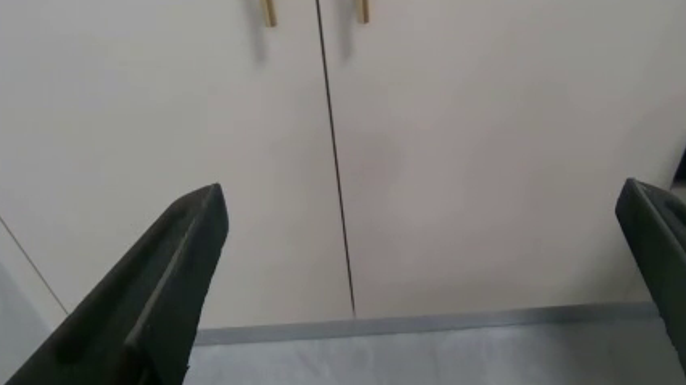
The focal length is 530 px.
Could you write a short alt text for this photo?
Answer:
Dark gripper fingers in front of a pair of closed white doors with gold-coloured handles.
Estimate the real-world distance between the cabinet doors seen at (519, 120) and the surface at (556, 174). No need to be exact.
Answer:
10 cm.
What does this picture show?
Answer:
It shows two plain, pale doors side by side with brass-toned handles at the top, a grey strip and surface below them, and two dark gripper fingers in the foreground.
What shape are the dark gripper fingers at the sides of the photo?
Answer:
Long, tapered wedges
